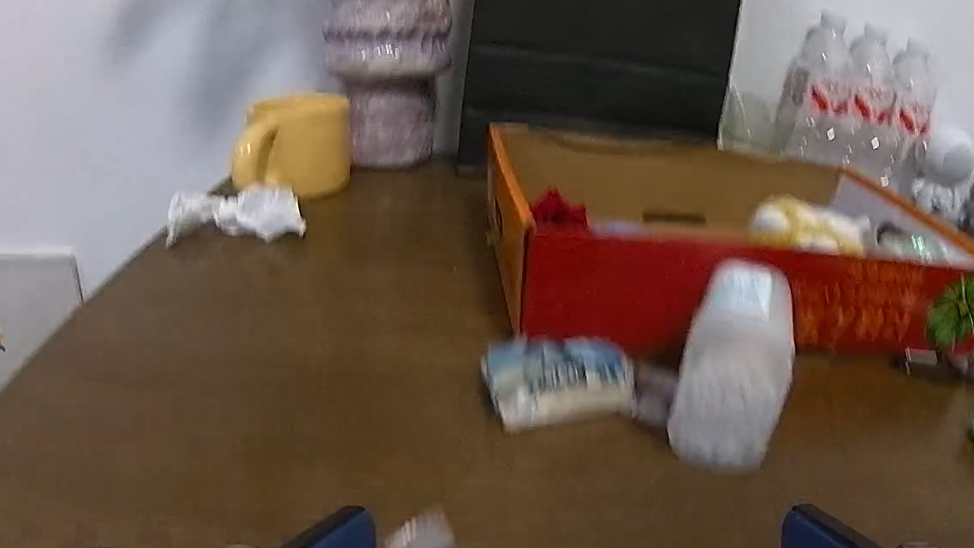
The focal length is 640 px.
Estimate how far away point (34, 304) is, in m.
0.714
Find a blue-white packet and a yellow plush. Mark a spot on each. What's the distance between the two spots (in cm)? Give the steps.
Blue-white packet: pixel (557, 377), depth ≈ 28.0 cm
Yellow plush: pixel (804, 219), depth ≈ 41.7 cm
Gap in the image plane ≈ 19.5 cm
Depth gap = 41.7 − 28.0 = 13.7 cm
Straight-line distance = √(gap in the image plane² + depth gap²) = √(19.5² + 13.7²) = 23.8 cm
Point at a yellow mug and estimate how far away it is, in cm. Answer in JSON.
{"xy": [295, 145], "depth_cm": 47.2}
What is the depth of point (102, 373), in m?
0.262
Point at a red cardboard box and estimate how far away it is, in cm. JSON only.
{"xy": [840, 306], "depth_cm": 34.3}
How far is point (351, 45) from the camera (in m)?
0.517
